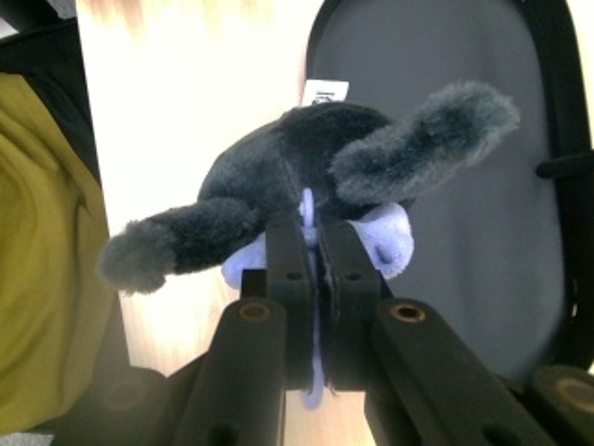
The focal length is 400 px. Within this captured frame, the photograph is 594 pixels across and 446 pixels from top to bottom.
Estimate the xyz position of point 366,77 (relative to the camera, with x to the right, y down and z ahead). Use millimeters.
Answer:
(46, -98, 274)

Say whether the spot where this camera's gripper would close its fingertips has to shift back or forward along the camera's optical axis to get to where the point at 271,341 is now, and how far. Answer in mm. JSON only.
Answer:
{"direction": "back", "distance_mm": 50}

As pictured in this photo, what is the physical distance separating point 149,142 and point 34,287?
0.172 m

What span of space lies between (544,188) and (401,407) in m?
0.251

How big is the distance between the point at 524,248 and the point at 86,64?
1.097 ft

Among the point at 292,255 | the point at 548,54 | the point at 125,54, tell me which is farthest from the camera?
the point at 125,54

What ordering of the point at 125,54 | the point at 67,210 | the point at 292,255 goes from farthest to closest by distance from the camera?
the point at 67,210 → the point at 125,54 → the point at 292,255

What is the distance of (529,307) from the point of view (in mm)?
270

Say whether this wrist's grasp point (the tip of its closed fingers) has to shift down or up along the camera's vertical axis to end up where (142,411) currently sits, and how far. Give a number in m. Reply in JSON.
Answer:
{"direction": "down", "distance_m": 0.018}

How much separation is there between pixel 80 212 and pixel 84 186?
27 mm

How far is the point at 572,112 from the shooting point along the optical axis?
24.5 centimetres

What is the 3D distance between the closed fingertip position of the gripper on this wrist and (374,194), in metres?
0.026

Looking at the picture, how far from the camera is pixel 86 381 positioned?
368 millimetres

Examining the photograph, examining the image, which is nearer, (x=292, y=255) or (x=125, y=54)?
(x=292, y=255)

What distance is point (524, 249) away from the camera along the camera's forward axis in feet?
0.884

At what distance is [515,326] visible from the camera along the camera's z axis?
0.891 feet

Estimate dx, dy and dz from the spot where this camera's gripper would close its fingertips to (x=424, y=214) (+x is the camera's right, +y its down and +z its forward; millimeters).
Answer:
(83, -12, 162)

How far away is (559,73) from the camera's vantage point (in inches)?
9.87

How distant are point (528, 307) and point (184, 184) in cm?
24.7

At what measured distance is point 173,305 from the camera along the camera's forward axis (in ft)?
0.983

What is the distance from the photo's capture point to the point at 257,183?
12.0 cm

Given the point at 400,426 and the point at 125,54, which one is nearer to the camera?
the point at 400,426

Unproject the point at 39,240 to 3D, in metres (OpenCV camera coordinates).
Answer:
(-0.227, 0.016, 0.340)

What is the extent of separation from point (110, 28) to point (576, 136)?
1.043 ft

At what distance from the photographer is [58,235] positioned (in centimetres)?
33.6

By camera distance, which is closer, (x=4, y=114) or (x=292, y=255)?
(x=292, y=255)

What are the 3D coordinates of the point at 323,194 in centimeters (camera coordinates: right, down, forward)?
(0.7, -0.8, 11.0)
